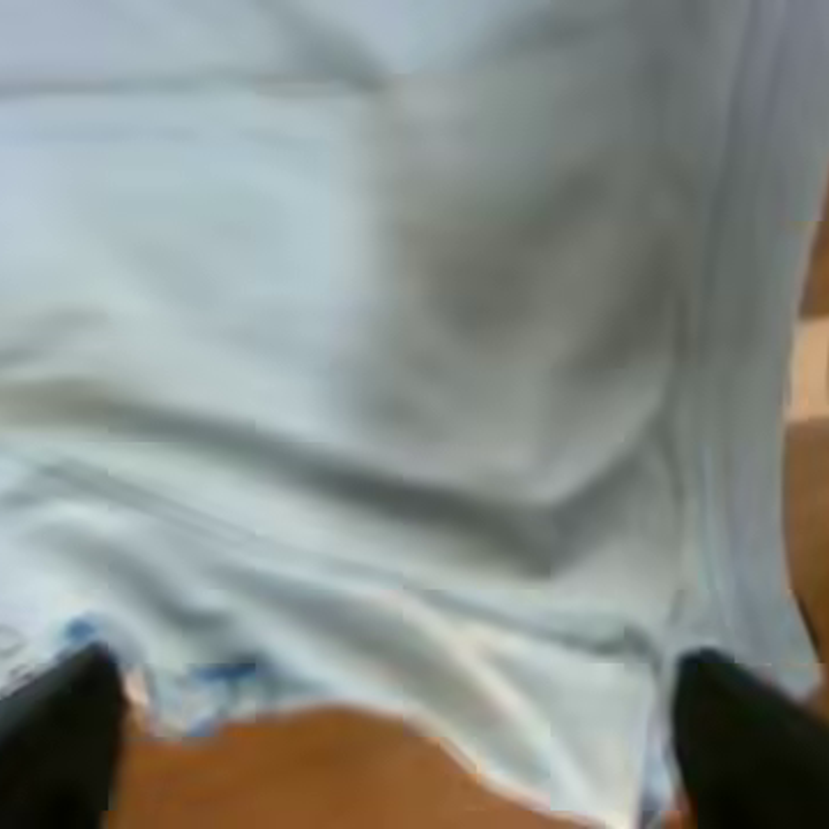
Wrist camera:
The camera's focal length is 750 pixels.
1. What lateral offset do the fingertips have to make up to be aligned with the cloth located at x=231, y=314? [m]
left: 0.043 meters
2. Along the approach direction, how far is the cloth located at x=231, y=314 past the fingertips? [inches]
4.5 inches
